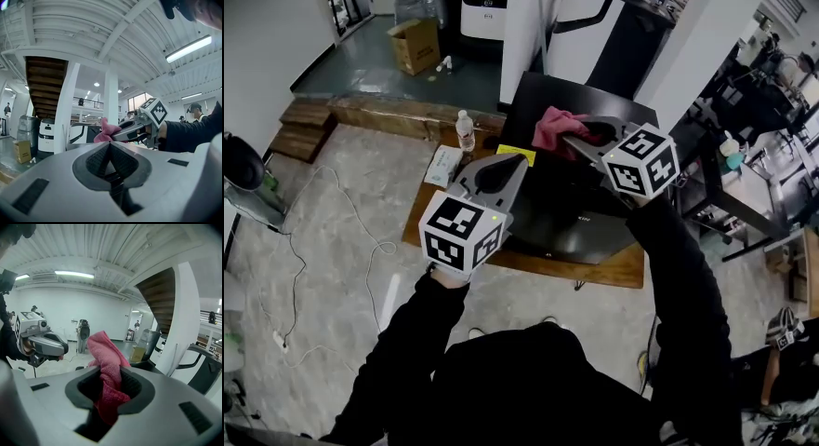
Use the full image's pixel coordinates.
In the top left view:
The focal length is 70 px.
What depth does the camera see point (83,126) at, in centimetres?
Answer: 135.7 cm
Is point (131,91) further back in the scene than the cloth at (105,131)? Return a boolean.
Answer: true
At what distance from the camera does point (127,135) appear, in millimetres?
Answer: 182 mm
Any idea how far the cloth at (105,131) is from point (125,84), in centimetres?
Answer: 642.5 cm
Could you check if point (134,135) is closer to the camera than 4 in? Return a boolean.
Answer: false
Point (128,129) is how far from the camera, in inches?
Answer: 7.4 in
